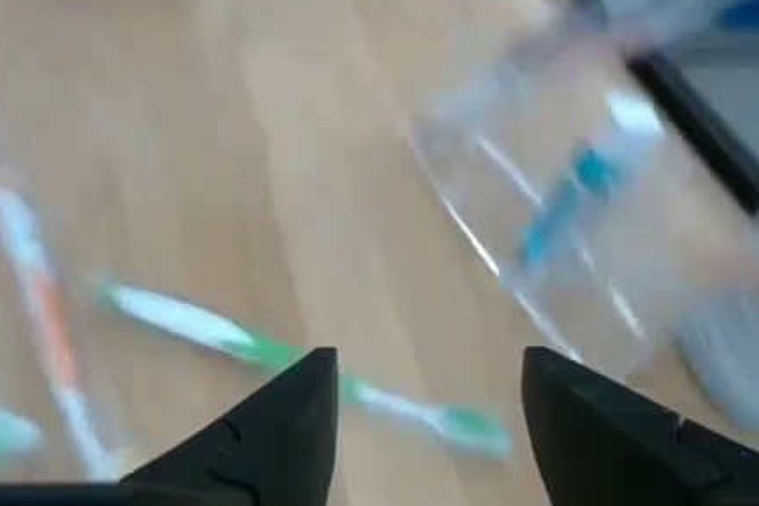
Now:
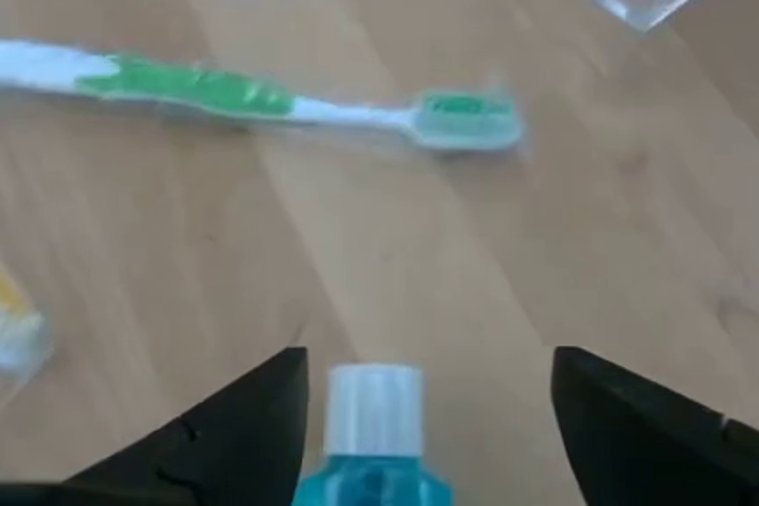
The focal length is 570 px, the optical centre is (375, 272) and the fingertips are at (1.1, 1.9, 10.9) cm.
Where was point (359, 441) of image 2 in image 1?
out of view
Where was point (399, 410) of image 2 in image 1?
out of view
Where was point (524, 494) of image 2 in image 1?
out of view
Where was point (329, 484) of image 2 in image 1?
out of view
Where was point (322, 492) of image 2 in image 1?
out of view
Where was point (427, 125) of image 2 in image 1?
[448, 426]
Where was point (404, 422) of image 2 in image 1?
out of view
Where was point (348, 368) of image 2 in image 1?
out of view
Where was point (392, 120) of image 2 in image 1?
[426, 417]
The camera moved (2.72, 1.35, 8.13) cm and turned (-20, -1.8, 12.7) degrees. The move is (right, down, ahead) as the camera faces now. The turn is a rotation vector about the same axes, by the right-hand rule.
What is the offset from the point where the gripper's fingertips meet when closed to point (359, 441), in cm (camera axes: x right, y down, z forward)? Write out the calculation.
In image 1: out of view, so can't triangulate
Depth ≈ 12.2 cm
Right of the camera = (x − centre x) × depth / focal length = (359 − 375) × 12.2 / 570 = -0.3 cm
Down from the camera = (y − centre y) × depth / focal length = (441 − 272) × 12.2 / 570 = 3.6 cm
Offset = (right, down, depth) − fingertips = (-0.3, 3.6, 12.2) − (1.1, 1.9, 10.9) = (-1.4, 1.7, 1.3) cm
Between the fingers? no
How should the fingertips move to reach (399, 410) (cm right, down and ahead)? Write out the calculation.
In image 1: out of view, so can't triangulate
Depth ≈ 12.4 cm
Right of the camera = (x − centre x) × depth / focal length = (399 − 375) × 12.4 / 570 = 0.5 cm
Down from the camera = (y − centre y) × depth / focal length = (410 − 272) × 12.4 / 570 = 3.0 cm
Offset = (right, down, depth) − fingertips = (0.5, 3.0, 12.4) − (1.1, 1.9, 10.9) = (-0.6, 1.1, 1.5) cm
Between the fingers? maybe
